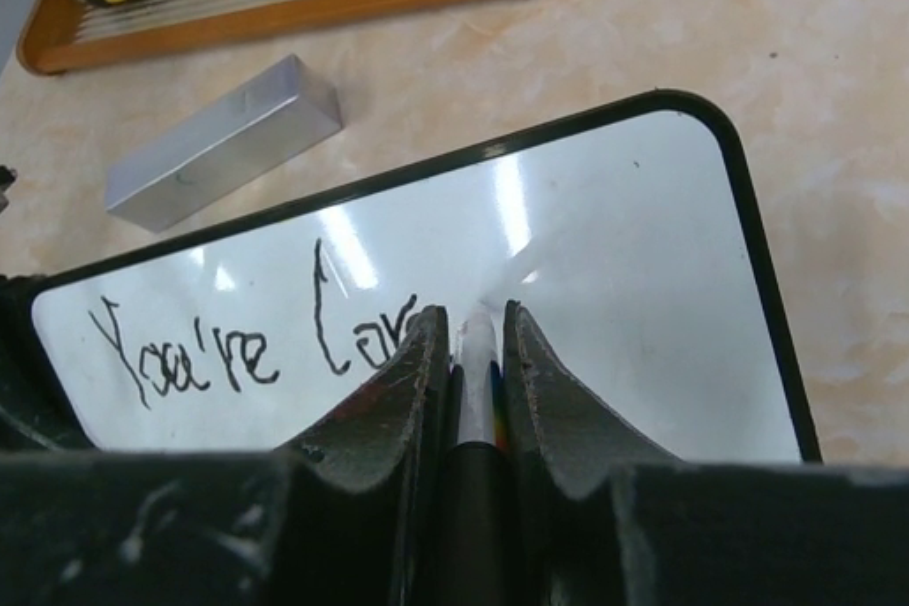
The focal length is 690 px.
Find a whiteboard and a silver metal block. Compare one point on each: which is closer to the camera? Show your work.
Whiteboard: pixel (223, 336), depth ≈ 26.1 cm
Silver metal block: pixel (281, 113), depth ≈ 42.6 cm
Depths: 26.1 < 42.6
Answer: whiteboard
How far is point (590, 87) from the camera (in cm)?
38.2
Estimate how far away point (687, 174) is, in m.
0.192
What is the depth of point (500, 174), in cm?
20.9
